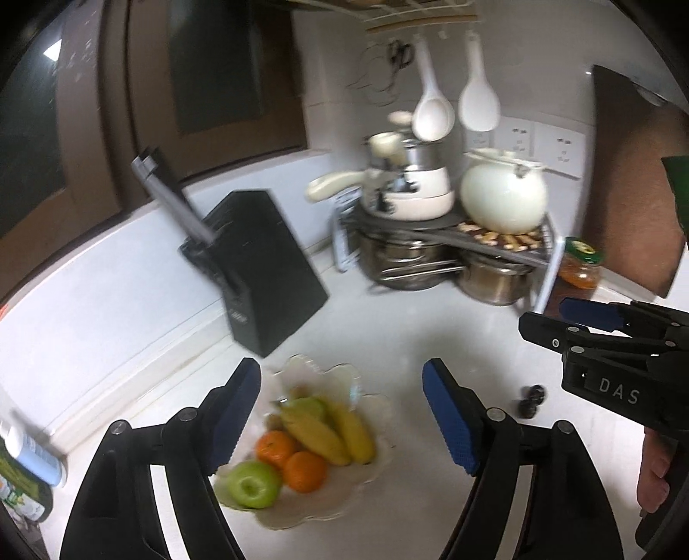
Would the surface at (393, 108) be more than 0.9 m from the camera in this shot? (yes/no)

no

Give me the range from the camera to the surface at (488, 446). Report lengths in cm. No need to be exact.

around 6 cm

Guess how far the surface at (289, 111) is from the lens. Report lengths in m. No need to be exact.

around 0.45 m

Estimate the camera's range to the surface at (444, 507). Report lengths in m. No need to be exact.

around 0.18 m

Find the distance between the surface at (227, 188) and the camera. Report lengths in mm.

around 360 mm

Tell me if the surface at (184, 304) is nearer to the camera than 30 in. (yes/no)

yes

